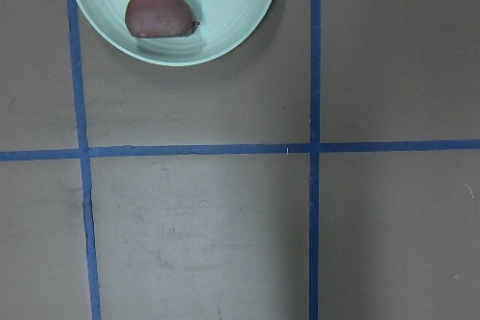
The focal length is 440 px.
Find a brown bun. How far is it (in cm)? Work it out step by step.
Position in the image: (161, 12)
Edges: (125, 15), (192, 12)
Span in the image = √((192 − 125)² + (15 − 12)²) = 67 px
Actual span ≈ 6.1 cm
Depth = focal length × actual span / span in the image = 440 × 6.1 / 67 = 40.1 cm
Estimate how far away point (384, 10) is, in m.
0.45
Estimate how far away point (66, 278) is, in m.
0.49
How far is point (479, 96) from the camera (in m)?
0.47
